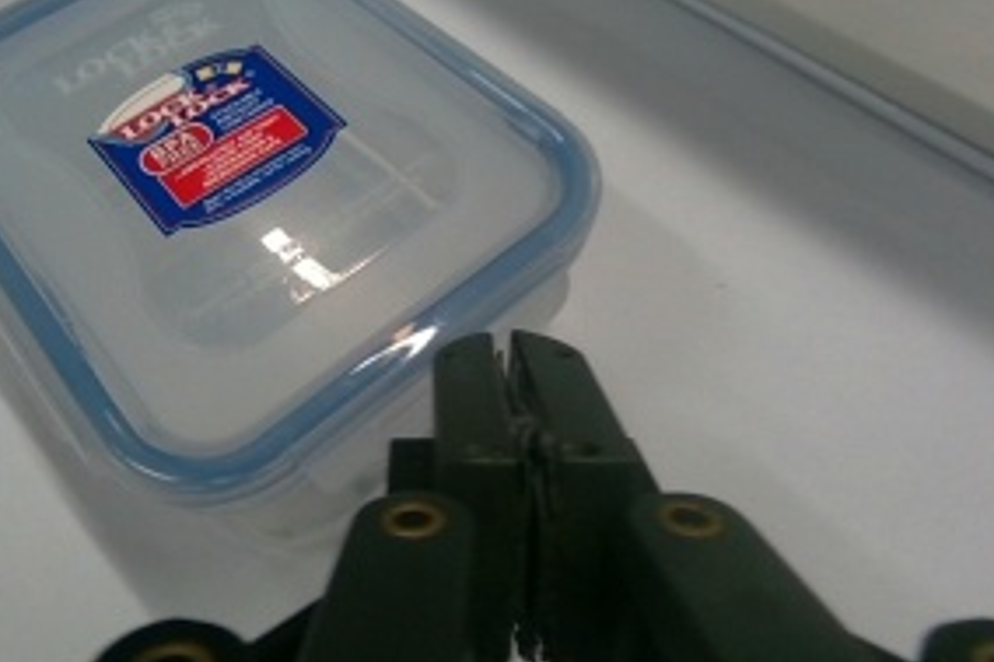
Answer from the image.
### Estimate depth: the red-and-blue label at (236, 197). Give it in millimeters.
Roughly 126 millimeters from the viewpoint.

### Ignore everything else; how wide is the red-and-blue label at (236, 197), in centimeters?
Just about 3.5 centimeters.

